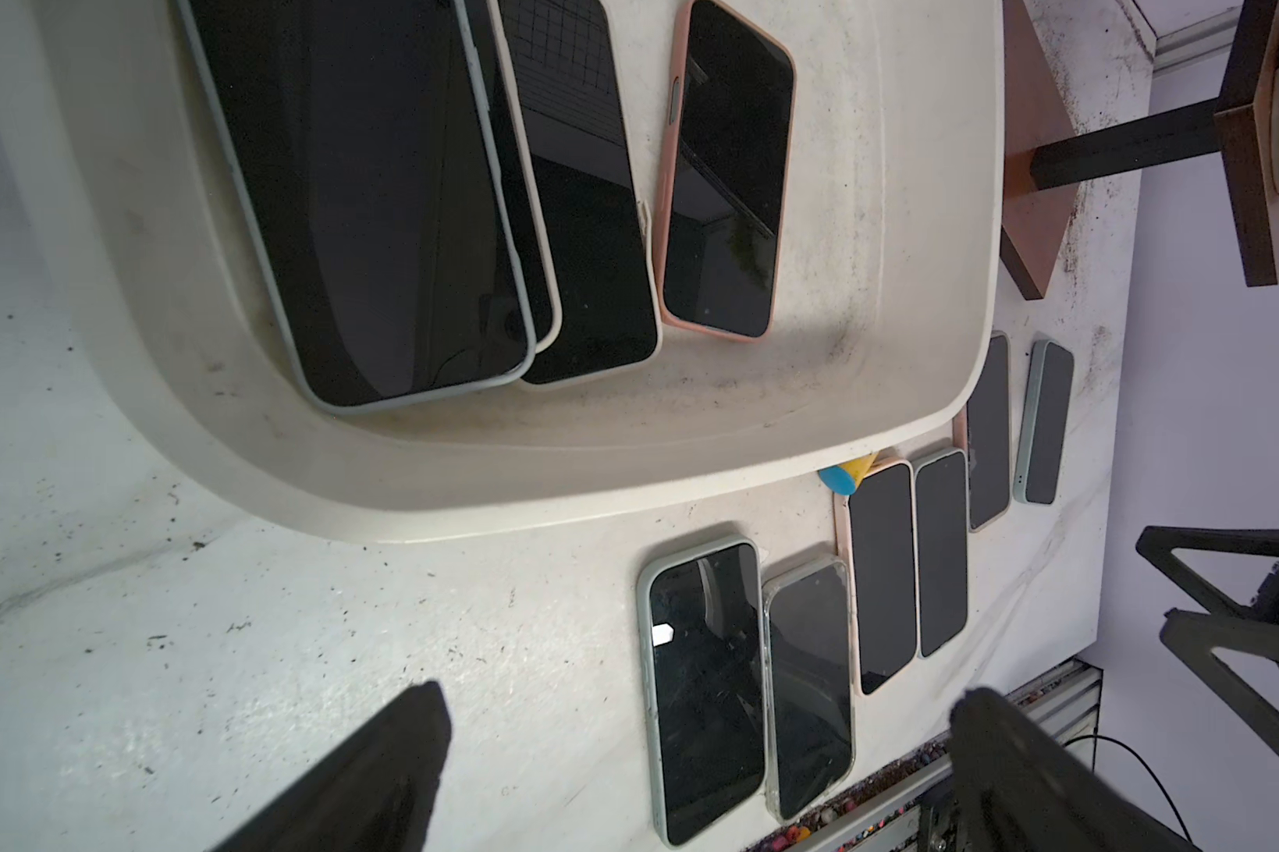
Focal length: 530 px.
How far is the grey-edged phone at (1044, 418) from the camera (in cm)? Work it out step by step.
Actual span ≈ 15.1 cm
Endpoints: (1033, 502), (1055, 343)
Span in pixels = √((1055 - 1033)² + (502 - 343)²) = 161 px
Depth = focal length × actual span / span in pixels = 530 × 15.1 / 161 = 49.7 cm
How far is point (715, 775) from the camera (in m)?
0.298
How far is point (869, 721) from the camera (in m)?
0.397
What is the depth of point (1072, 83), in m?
0.522
